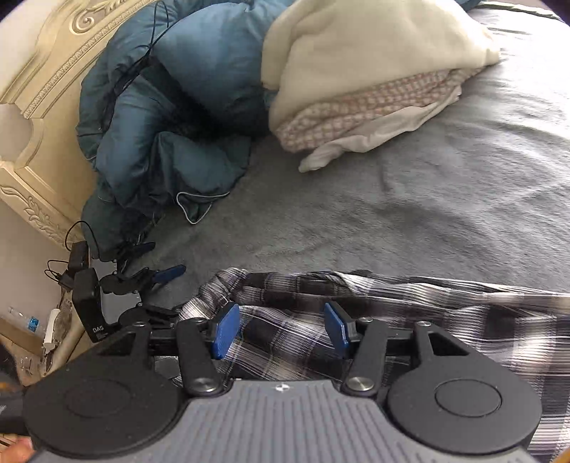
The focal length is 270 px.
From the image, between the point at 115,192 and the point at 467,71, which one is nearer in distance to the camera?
the point at 467,71

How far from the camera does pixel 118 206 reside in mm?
508

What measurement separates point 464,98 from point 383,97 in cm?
14.1

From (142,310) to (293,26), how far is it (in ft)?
1.553

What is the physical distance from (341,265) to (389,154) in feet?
0.538

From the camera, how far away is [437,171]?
255 millimetres

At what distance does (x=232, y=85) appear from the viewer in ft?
1.291

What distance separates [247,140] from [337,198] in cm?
27.9

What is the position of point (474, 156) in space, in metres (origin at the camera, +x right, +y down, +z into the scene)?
(0.216, -0.103, 0.235)

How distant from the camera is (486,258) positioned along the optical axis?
0.178m

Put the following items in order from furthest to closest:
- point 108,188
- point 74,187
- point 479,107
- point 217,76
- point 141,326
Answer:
point 74,187
point 108,188
point 217,76
point 479,107
point 141,326

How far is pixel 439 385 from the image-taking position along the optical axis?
0.173ft

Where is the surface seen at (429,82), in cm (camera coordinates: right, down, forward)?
(20.4, -23.4, 28.5)

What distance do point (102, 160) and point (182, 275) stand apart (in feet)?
0.991

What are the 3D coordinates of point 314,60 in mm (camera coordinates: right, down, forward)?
(39, -258, 301)

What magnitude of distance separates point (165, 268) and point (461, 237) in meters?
0.436

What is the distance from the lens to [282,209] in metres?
0.350

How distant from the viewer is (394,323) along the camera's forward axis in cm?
18.0

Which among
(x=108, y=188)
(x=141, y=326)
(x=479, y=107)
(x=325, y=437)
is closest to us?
(x=325, y=437)

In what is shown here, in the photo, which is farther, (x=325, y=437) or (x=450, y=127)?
(x=450, y=127)

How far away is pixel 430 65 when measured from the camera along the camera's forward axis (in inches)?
10.33

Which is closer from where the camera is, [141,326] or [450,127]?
[141,326]

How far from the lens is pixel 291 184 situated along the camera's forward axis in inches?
14.63
